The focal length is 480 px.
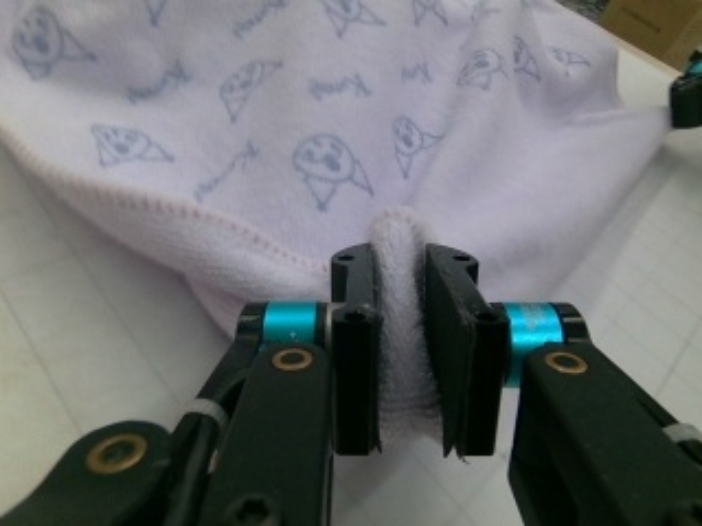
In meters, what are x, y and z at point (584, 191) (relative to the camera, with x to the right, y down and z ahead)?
(0.099, -0.030, 0.200)

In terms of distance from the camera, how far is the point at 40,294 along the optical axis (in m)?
0.126

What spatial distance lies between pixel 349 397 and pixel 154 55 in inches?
5.67

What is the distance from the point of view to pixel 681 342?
177mm

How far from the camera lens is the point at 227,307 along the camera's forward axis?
112 millimetres

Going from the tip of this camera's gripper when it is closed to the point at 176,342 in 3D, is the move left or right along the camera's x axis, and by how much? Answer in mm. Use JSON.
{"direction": "left", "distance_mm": 56}

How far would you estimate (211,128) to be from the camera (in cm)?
16.0

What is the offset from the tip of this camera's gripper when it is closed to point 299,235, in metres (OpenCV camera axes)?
(-0.025, -0.015, 0.023)

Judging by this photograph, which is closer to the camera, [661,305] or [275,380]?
[275,380]

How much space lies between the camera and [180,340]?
0.127 m

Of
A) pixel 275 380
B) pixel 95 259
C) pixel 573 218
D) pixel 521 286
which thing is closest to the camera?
pixel 275 380

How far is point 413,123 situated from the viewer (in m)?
0.184

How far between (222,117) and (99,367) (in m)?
0.090

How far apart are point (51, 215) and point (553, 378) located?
14.4 cm

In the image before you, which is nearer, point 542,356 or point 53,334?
point 542,356

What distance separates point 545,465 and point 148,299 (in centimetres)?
10.8

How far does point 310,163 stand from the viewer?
0.154 m

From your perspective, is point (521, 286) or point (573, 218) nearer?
point (521, 286)

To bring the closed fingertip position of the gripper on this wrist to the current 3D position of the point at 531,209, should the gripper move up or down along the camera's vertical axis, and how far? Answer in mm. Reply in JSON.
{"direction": "up", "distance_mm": 28}

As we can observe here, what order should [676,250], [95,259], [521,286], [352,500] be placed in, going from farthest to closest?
[676,250]
[521,286]
[95,259]
[352,500]

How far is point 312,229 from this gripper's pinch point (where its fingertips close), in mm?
38

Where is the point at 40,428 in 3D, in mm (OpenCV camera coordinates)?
(-69, 37, 105)

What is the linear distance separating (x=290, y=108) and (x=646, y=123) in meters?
0.206

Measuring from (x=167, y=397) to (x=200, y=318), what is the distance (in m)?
0.024

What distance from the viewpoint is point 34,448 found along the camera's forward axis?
10.2cm

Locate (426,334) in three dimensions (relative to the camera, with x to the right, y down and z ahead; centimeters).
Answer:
(1.6, 1.5, 9.8)

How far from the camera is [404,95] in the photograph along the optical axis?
0.187 meters
